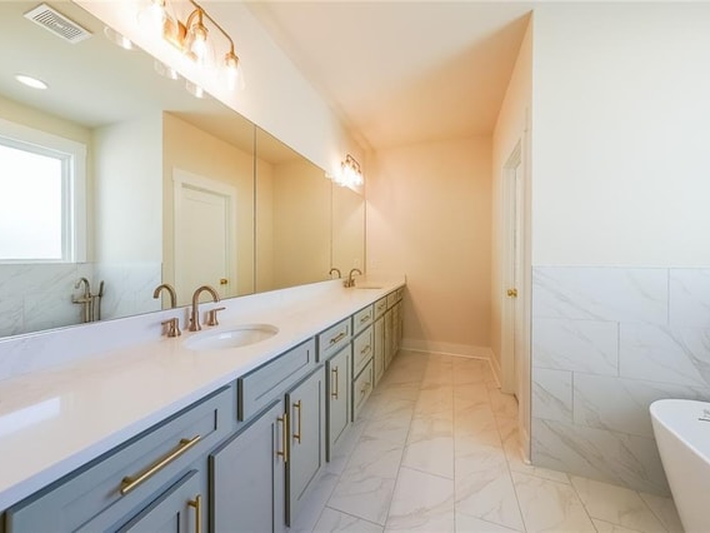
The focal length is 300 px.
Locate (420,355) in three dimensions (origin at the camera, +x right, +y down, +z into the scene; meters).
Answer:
(0.76, 1.05, 3.52)

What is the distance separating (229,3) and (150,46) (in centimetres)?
64

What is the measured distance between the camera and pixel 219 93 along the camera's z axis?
4.82 feet

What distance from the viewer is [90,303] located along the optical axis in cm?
96

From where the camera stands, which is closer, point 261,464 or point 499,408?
point 261,464

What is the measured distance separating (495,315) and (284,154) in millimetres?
2544

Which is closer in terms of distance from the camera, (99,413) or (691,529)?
(99,413)

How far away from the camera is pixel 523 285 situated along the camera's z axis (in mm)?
2020

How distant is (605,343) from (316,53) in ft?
8.10

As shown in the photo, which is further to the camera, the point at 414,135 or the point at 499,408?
the point at 414,135

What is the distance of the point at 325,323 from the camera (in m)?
1.48

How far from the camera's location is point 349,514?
136 centimetres

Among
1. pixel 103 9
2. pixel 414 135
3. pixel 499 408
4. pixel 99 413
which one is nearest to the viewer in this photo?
pixel 99 413

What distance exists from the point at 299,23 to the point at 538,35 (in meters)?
1.34

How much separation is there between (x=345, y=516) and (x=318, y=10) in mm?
2608

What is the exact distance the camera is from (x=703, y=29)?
149 centimetres

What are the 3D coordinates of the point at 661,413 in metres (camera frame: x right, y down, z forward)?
(1.37, 0.66, 1.40)

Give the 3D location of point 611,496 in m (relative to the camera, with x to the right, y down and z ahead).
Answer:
(1.26, 1.13, 1.53)

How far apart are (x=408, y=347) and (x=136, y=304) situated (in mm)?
3120

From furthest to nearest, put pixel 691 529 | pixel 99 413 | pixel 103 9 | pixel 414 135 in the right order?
1. pixel 414 135
2. pixel 691 529
3. pixel 103 9
4. pixel 99 413

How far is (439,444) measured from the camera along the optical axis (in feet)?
6.19

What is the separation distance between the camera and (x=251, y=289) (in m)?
1.74

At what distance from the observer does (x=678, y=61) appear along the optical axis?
59.7 inches
